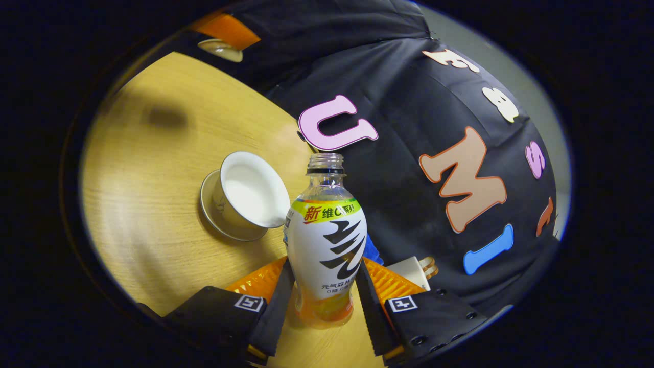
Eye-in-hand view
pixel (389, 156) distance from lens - 641 mm
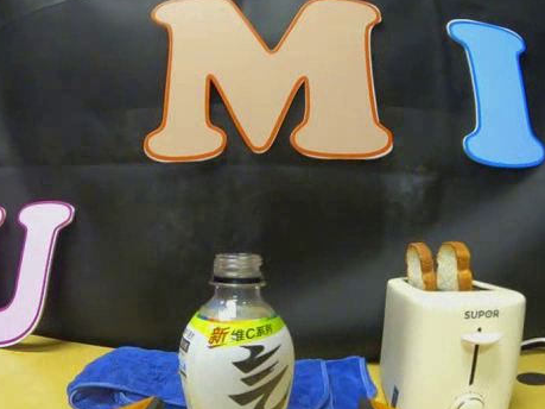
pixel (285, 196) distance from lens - 600 mm
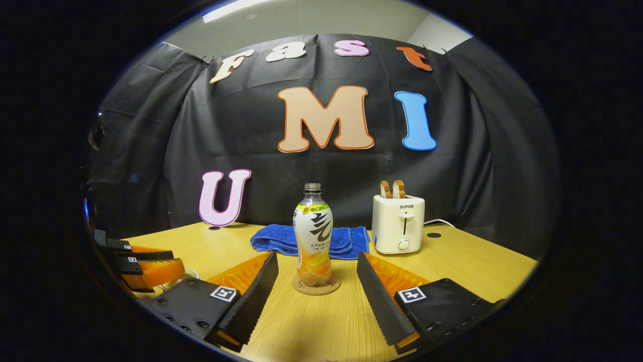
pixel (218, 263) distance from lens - 301 mm
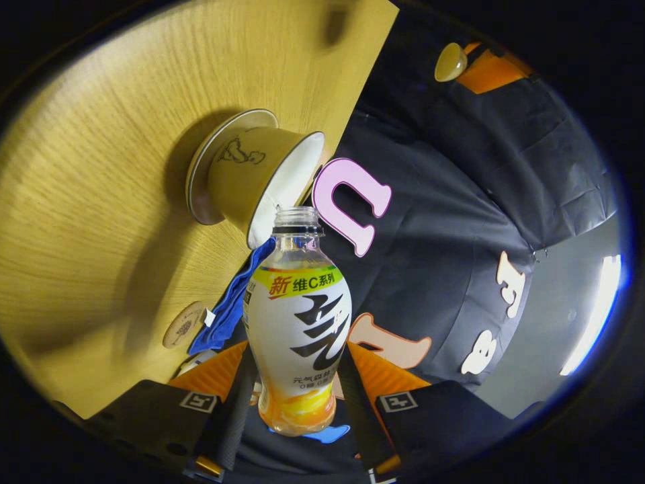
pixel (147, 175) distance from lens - 65 mm
